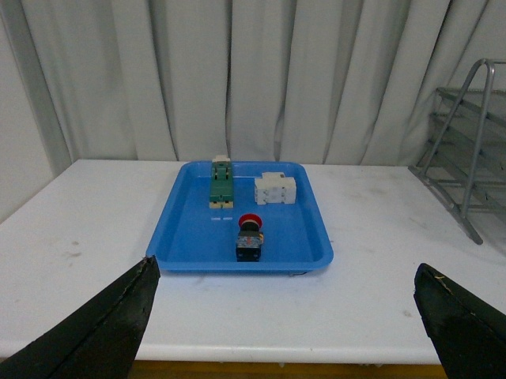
how much to nudge the hand left or right for the blue tray seen at 190,238
a: left 10.9 cm b: right 10.9 cm
a
What's the approach distance from the fingertips to the blue tray seen at 190,238?
a: 33.3 cm b: 125.0 cm c: 64.5 cm d: 17.2 cm
a
